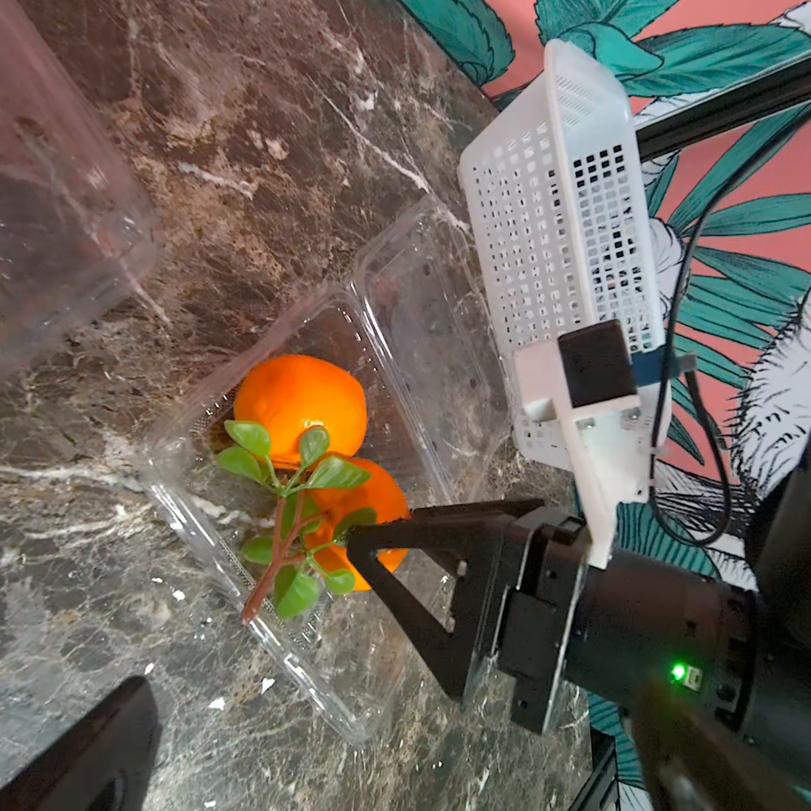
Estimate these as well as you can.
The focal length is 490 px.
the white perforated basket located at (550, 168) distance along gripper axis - 0.339 metres.
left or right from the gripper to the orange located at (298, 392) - Left.
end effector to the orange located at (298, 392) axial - 0.133 metres.
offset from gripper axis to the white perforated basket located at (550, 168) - Right 0.119 metres / up 0.082 metres.
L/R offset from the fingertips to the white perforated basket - Right 0.119 metres.
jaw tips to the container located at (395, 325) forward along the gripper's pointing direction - 0.289 metres.
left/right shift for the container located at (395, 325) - Right 0.004 metres.
